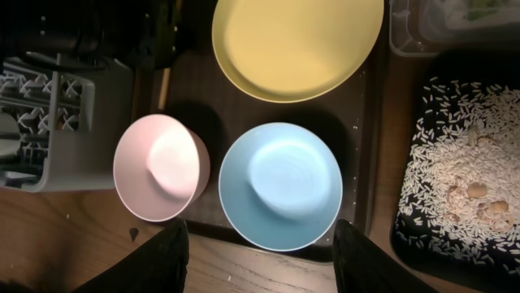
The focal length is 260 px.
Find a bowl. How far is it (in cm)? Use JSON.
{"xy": [280, 184], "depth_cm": 29.2}
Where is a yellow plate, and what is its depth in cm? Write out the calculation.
Position in the image: (293, 45)
Opposite edges: (214, 51), (370, 51)
Span in the image = 370 − 214 = 156 px
Real span ≈ 17.1 cm
Distance = focal length × real span / span in the image = 260 × 17.1 / 156 = 28.5 cm
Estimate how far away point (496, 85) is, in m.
0.235
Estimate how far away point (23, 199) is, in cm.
43.6
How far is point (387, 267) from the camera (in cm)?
6.4
